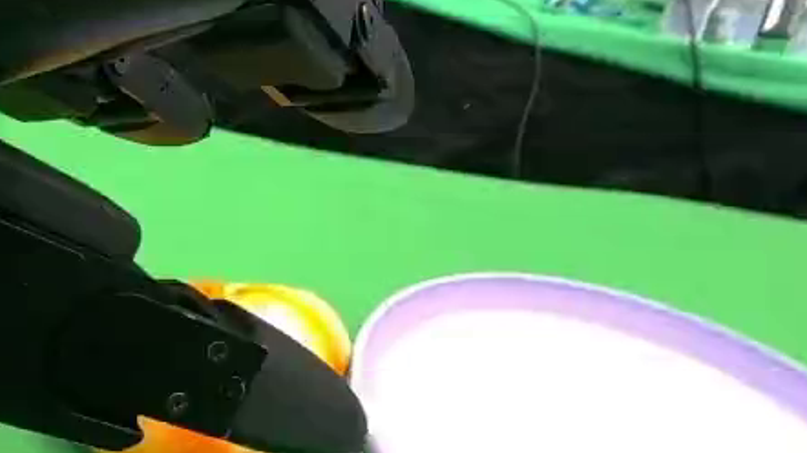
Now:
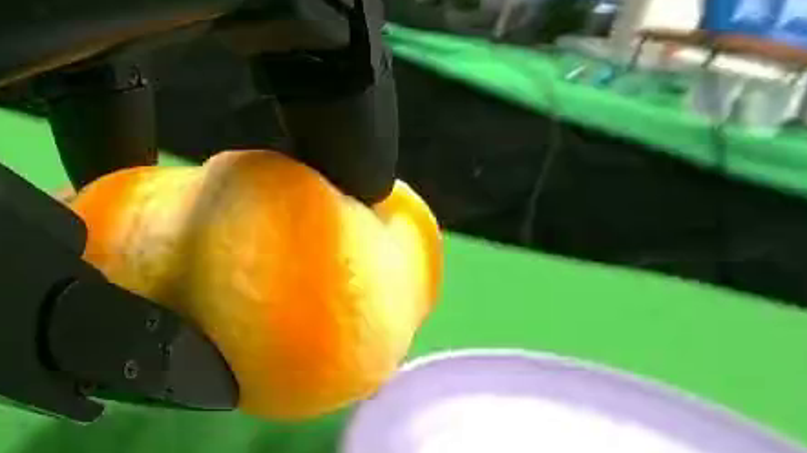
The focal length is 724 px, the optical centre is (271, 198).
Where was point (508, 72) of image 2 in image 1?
[493, 5]
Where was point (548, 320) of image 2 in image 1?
[531, 244]
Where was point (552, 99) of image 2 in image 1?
[535, 30]
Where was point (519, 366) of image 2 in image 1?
[500, 288]
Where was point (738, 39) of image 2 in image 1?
out of view
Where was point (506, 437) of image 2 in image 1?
[491, 347]
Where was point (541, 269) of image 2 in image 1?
[525, 197]
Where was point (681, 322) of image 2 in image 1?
[653, 236]
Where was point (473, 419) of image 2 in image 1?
[463, 334]
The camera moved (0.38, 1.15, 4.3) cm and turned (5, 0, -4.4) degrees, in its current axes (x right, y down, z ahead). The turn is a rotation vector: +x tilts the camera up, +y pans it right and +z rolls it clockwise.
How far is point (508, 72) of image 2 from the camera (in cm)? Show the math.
Same point in image 1: (493, 5)
Lens distortion: small
With the camera's turn undone = (493, 5) rotated by (-5, 0, 4.4) degrees = (500, 88)
Disparity in y = 88 - 72 = 16 px
Pixels from centre = 88 - 198 = -110 px
Depth = (focal length · move down - pixels from centre · move ahead) / disparity = (724 · 1.15 - (-110) · 4.3) / 16 = (832.6 - (-473)) / 16 = 1305.6 / 16 = 81.6 cm
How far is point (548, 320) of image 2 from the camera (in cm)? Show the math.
Same point in image 1: (531, 244)
Lens distortion: small
With the camera's turn undone = (531, 244) rotated by (-5, 0, 4.4) degrees = (527, 328)
Disparity in x = 527 - 548 = -21 px
Pixels from centre = 527 - 271 = 256 px
Depth = (focal length · move right - pixels from centre · move ahead) / disparity = (724 · 0.38 - 256 · 4.3) / (-21) = (275.12 - 1100.8) / (-21) = -825.68 / (-21) = 39.3 cm
